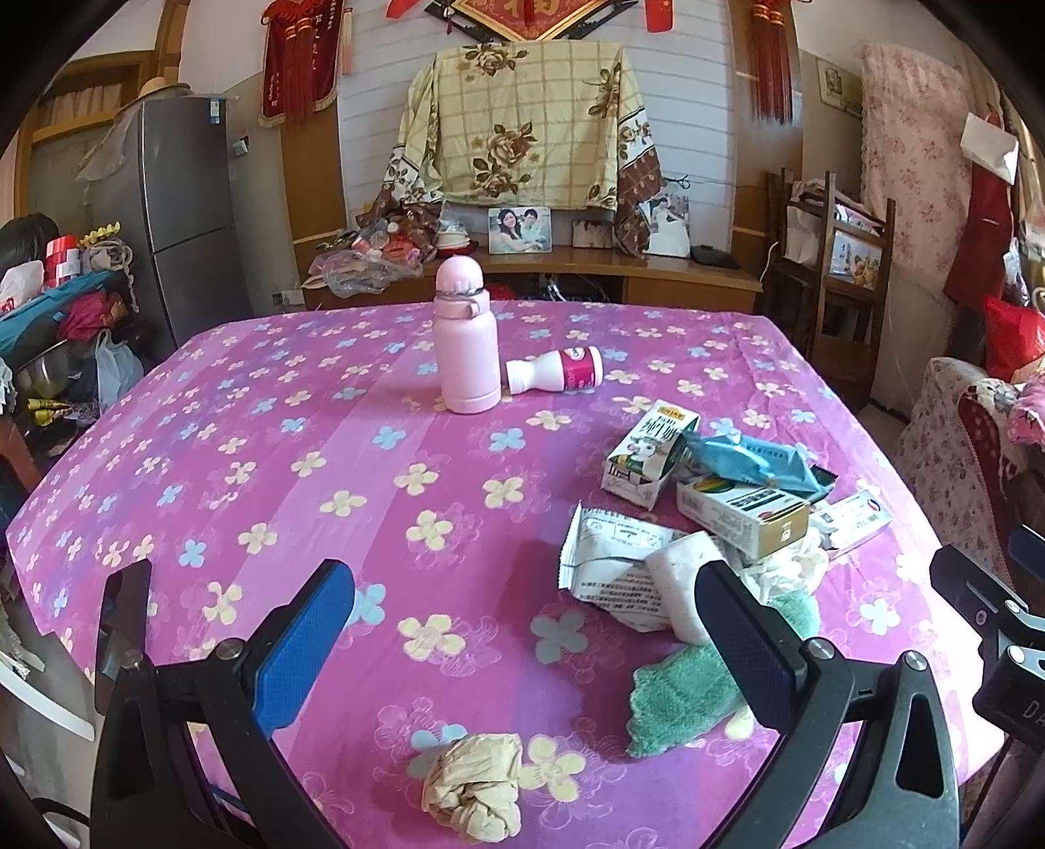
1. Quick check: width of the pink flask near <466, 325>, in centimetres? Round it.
I'd say 7 cm.
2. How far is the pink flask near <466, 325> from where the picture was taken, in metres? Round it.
The pink flask near <466, 325> sits about 0.38 m away.
